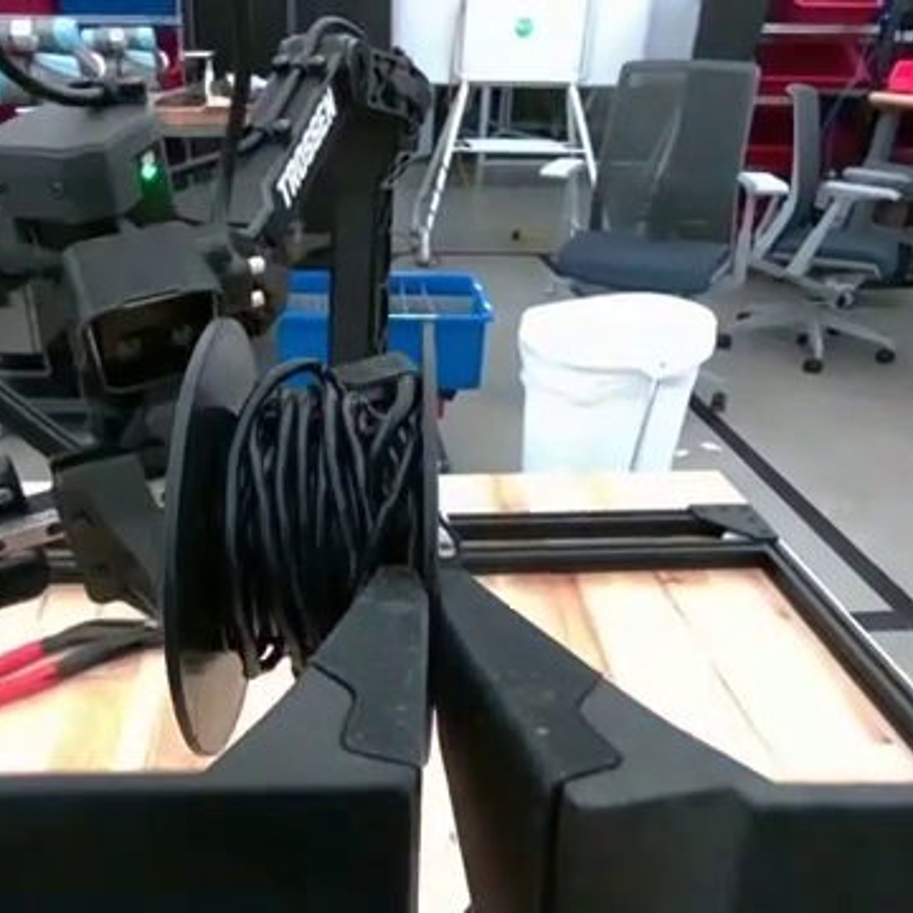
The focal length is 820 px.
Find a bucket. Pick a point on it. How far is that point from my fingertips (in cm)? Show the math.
Where the fingertips would meet: pixel (431, 600), depth ≈ 10.9 cm
Bucket: pixel (615, 346), depth ≈ 177.3 cm
Forward = object depth - fingertip depth = 177.3 - 10.9 = 166.4 cm
Right of the fingertips ≈ 55.9 cm
Down from the fingertips ≈ -26.7 cm
Distance = sqrt(forward^2 + right^2 + down^2) = sqrt(166.4^2 + 55.9^2 + (-26.7)^2) = 177.6 cm
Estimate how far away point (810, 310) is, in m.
3.52
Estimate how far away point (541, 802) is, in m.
0.06
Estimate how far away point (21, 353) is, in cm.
269.9
